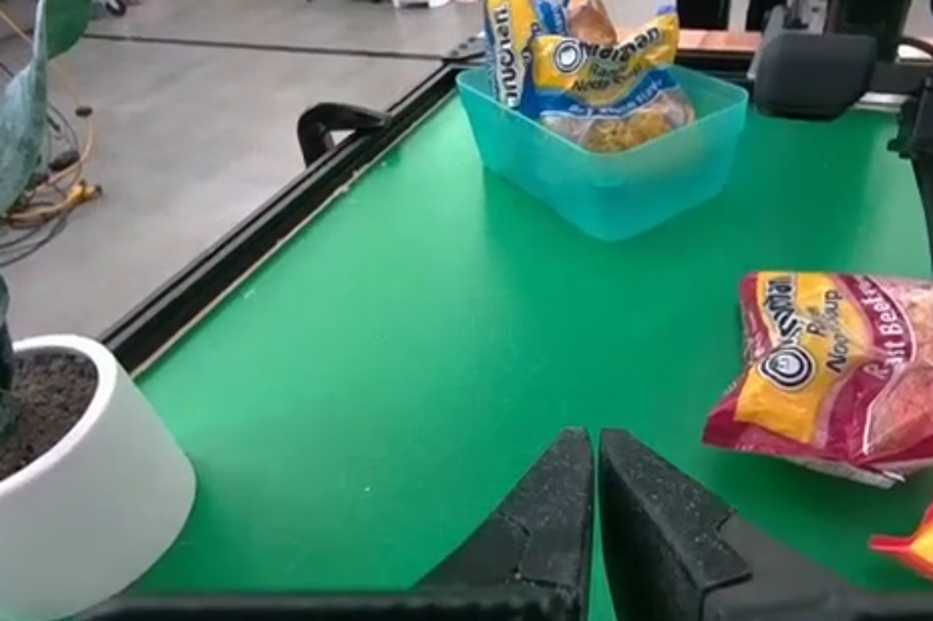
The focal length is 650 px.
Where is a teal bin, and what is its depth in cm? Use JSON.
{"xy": [616, 191], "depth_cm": 38.9}
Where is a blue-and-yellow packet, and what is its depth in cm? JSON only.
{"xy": [602, 93], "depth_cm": 42.7}
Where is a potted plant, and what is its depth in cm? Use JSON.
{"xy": [39, 473], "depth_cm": 22.6}
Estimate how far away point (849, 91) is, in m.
0.231
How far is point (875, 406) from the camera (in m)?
0.257
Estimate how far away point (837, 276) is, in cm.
31.3
